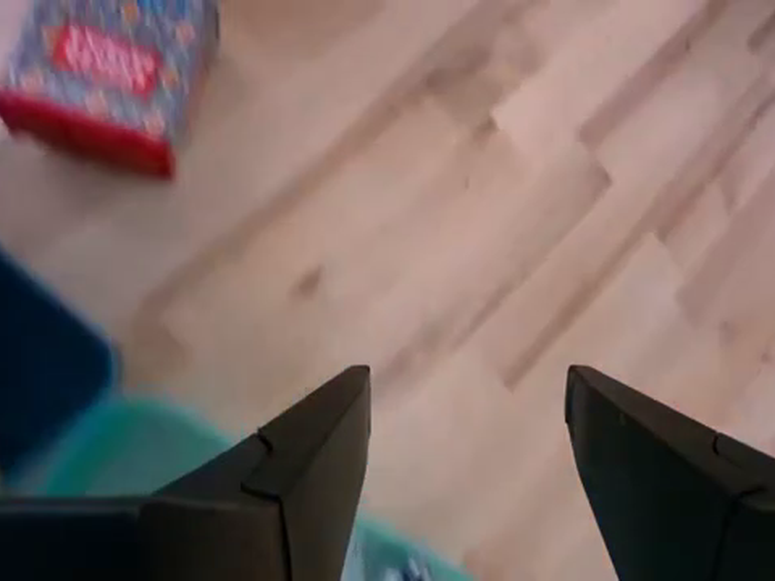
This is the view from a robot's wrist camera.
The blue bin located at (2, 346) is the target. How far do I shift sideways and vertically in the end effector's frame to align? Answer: Go 0.198 meters left and 0.044 meters down.
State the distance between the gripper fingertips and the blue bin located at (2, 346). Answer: 0.232 meters, roughly.
